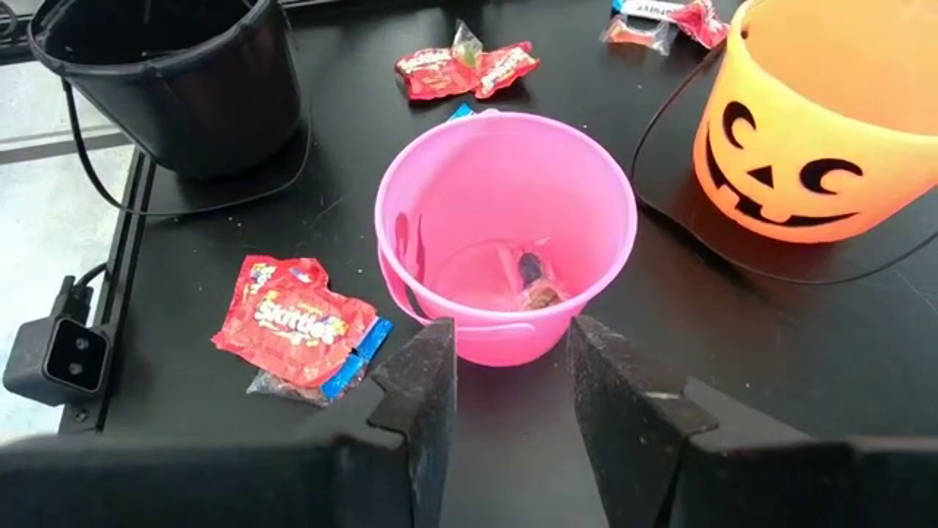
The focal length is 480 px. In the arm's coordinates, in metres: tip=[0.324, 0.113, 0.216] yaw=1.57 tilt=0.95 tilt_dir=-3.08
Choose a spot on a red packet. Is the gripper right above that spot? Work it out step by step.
Red packet: at (509, 63)
Spot straight below the gripper: (513, 490)
Error right in the picture ~ 0.014 m
Error up in the picture ~ 0.386 m
Picture right, in the arm's axes = (cos(yaw), sin(yaw)) = (cos(1.57), sin(1.57)) = (0.001, 1.000)
Picture up, in the arm's axes = (-sin(yaw), cos(yaw)) = (-1.000, 0.001)
Move = error right * picture right + error up * picture up = 0.014 * (0.001, 1.000) + 0.386 * (-1.000, 0.001) = (-0.386, 0.014) m
New position = tip + move = (0.324, 0.113) + (-0.386, 0.014) = (-0.062, 0.127) m
Length of the move = sqrt((-0.386)**2 + 0.014**2) = 0.386 m
Lined up (within 0.02 m)? 0.386 >= 0.02, so no
